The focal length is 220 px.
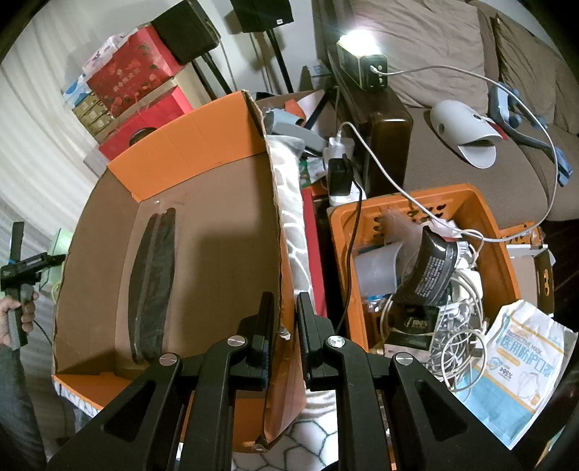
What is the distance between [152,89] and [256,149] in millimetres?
538

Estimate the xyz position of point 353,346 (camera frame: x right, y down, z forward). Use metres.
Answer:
(0.026, 0.039, 0.074)

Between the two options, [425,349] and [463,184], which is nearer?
[425,349]

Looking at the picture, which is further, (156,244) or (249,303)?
(156,244)

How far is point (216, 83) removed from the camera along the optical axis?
2.471 ft

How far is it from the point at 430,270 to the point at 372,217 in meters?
0.113

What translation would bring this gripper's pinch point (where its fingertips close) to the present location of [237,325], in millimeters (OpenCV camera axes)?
(-41, 35, 50)

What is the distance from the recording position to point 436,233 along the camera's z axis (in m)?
0.198

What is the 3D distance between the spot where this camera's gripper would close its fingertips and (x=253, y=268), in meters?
0.079

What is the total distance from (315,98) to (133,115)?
568 mm

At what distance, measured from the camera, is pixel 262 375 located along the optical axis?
0.219ft

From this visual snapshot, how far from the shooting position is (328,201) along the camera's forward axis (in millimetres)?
442

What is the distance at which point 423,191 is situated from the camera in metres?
0.261

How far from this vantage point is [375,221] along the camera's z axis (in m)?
0.293

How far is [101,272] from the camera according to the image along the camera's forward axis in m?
0.214

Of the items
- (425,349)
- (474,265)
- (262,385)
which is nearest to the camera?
(262,385)

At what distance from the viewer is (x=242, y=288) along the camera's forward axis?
0.638 feet

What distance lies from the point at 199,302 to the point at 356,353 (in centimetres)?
16.9

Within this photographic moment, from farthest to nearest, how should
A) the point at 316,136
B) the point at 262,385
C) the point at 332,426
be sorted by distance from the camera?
1. the point at 316,136
2. the point at 332,426
3. the point at 262,385

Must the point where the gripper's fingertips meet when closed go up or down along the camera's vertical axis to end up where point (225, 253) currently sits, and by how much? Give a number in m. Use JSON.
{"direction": "up", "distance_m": 0.024}

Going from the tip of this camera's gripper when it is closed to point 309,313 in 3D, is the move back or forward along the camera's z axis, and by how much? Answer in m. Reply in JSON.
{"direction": "back", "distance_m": 0.036}

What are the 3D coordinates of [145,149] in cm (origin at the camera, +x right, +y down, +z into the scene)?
(-18.7, -12.3, 23.9)

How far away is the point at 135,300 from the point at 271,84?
3.390 ft

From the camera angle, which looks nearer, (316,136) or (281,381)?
(281,381)

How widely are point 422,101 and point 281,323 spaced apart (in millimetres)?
751

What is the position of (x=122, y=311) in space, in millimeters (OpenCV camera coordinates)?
(-205, 89, 218)

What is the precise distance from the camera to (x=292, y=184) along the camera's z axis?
25.5cm
